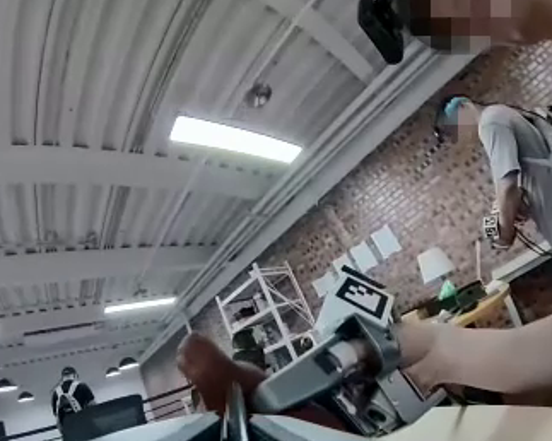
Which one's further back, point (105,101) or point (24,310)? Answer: Point (24,310) is more distant.
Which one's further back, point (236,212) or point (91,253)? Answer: Point (236,212) is more distant.
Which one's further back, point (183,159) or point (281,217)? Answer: Point (281,217) is more distant.
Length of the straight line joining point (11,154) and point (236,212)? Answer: The distance is about 2.95 m.
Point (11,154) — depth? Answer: I'd say 1.47 m.
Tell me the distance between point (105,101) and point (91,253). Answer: 2.11 m
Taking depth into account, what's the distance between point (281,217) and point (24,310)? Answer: Best guess: 4.55 m.
